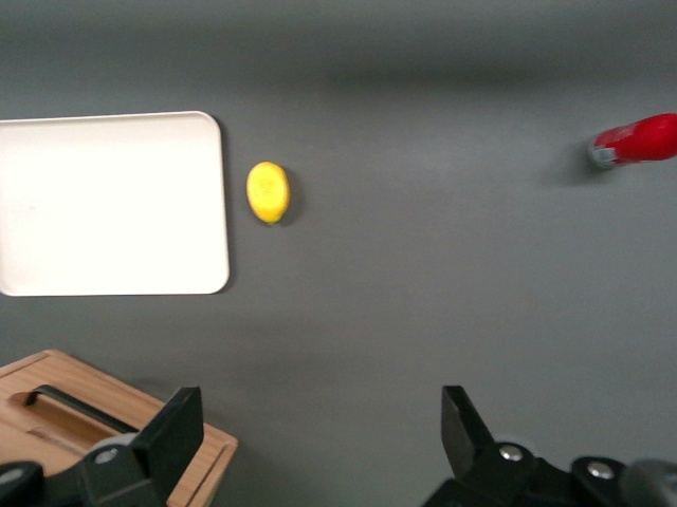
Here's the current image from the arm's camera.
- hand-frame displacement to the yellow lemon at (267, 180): 9.8cm left, 10.2cm up, 42.5cm forward
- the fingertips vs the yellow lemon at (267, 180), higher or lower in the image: lower
